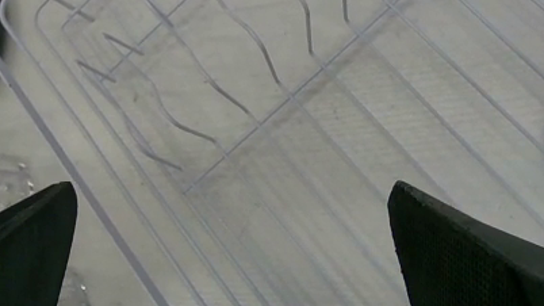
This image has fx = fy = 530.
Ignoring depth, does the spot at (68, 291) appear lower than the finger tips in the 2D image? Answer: yes
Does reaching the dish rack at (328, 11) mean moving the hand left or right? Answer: right
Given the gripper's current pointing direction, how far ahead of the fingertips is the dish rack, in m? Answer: 0.218 m
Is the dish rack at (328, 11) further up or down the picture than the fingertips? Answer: up
